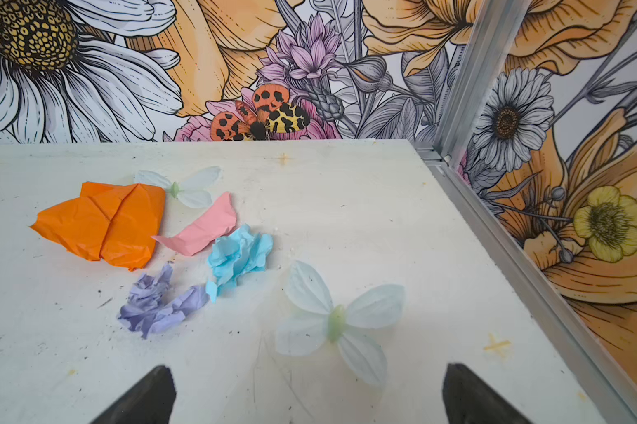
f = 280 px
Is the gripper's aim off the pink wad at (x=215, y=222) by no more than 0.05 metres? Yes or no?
no

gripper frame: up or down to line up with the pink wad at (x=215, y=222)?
down

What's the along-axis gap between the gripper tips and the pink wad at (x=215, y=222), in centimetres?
roughly 19.8 centimetres

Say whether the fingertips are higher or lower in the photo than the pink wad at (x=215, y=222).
lower

